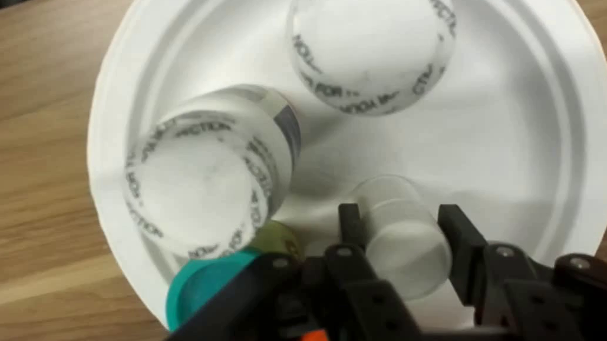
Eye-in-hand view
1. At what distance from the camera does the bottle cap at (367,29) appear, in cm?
10.1 cm.
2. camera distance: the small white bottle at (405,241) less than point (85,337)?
Yes.
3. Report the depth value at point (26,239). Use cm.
21.7 cm.
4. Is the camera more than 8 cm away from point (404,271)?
Yes.
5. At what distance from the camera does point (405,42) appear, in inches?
4.0 in.
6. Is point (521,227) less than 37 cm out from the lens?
Yes.
